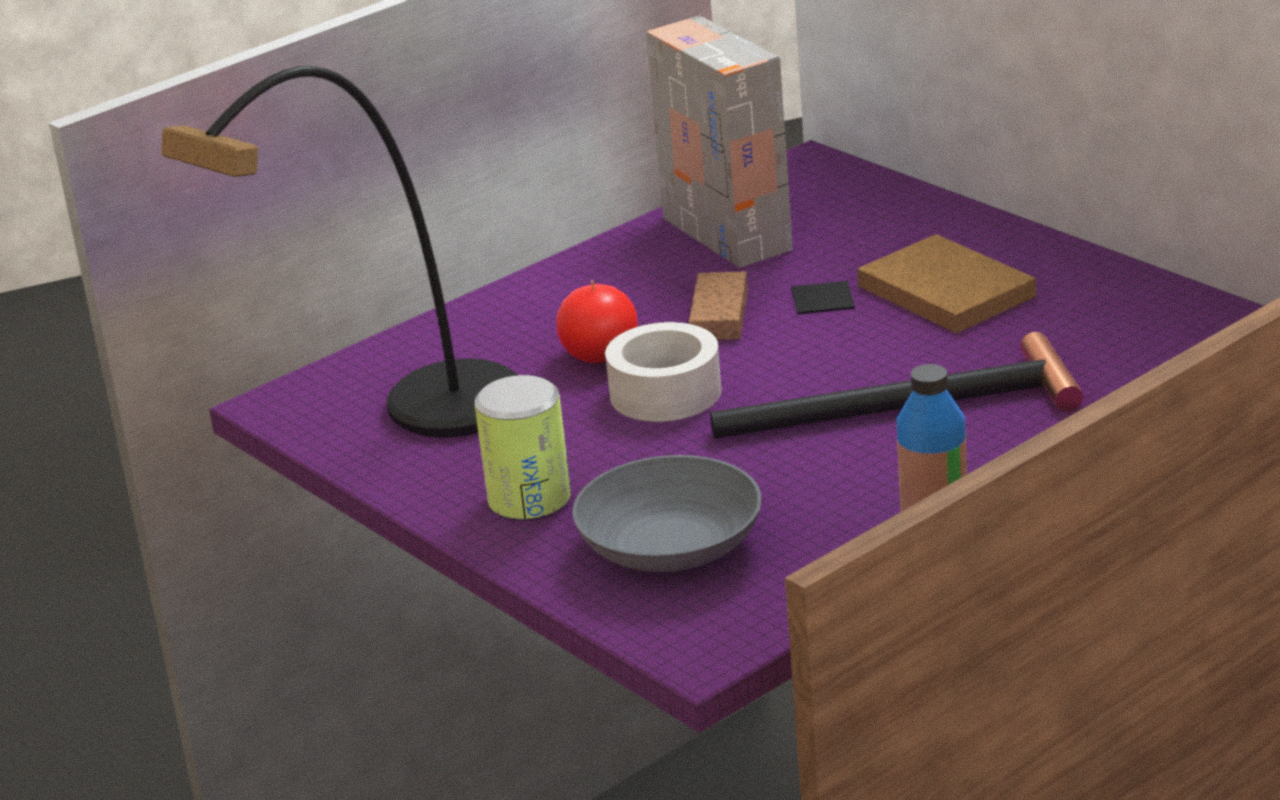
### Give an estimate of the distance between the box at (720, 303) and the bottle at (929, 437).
0.47 metres

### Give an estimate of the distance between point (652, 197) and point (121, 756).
1.11 metres

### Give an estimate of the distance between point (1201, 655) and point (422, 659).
1.13 metres

